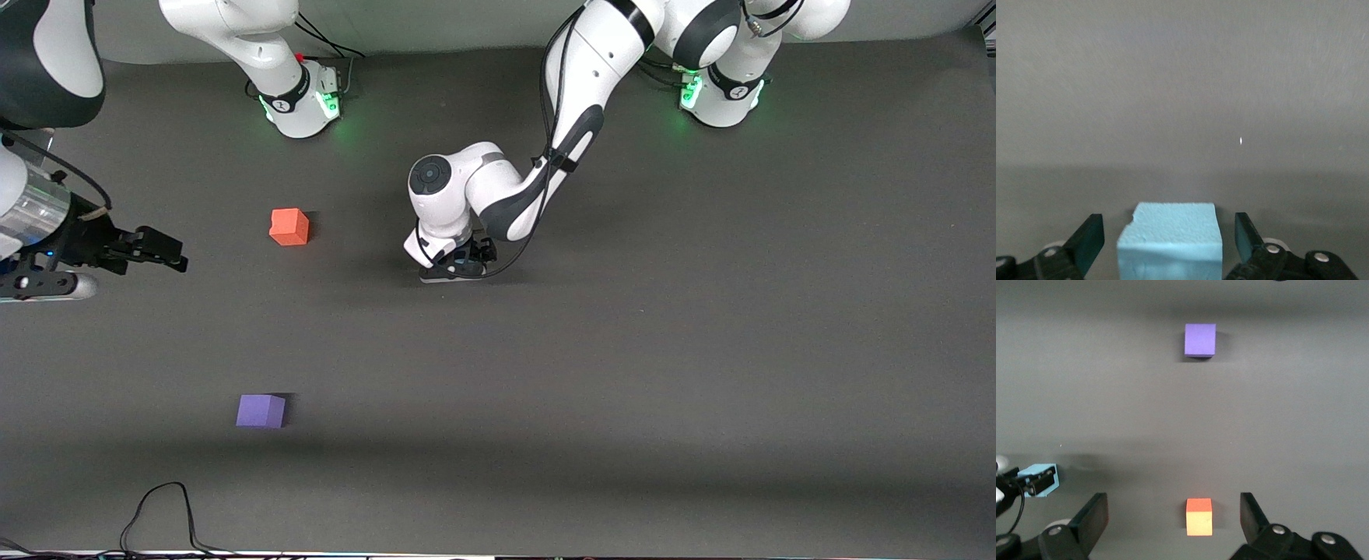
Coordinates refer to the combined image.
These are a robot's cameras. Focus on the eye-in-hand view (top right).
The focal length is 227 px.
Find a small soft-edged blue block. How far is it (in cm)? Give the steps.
Position in the image: (1170, 241)
Edge pixels: (1118, 241), (1221, 241)
Size in the image = 1221 - 1118 = 103 px
Actual size ≈ 6.1 cm
Distance from the camera = focal length × actual size / size in the image = 227 × 6.1 / 103 = 13.4 cm
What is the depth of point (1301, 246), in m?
0.174
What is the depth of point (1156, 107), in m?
0.168
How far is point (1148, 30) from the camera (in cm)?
16.3
